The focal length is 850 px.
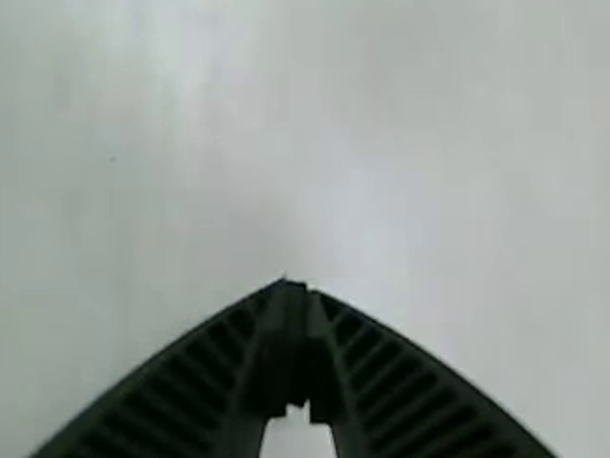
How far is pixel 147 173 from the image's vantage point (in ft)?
0.475

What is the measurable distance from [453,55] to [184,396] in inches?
2.67

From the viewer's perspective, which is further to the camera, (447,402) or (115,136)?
(115,136)

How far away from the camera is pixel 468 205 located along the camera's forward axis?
5.32 inches

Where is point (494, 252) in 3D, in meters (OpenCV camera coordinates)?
(0.030, 0.004, 0.135)

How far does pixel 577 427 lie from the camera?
0.135 metres

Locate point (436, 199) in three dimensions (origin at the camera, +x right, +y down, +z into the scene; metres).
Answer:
(0.021, -0.005, 0.136)

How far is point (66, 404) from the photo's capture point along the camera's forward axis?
5.96 inches

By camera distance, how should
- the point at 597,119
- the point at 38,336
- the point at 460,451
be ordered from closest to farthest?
the point at 460,451 < the point at 597,119 < the point at 38,336

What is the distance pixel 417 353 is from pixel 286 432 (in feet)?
0.141

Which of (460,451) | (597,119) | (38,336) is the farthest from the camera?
(38,336)

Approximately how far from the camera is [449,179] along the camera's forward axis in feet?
0.444

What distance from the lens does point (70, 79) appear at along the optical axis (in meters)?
0.146

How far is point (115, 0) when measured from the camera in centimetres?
14.3

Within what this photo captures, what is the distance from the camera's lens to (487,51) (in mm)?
132

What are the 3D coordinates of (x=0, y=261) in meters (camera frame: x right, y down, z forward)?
(-0.053, 0.006, 0.152)

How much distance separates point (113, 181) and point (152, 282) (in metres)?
0.019

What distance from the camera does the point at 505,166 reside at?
133 millimetres

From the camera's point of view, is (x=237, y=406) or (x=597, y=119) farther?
(x=597, y=119)

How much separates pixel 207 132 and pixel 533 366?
6.6 centimetres

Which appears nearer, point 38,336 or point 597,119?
point 597,119

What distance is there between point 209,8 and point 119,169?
3.1 cm
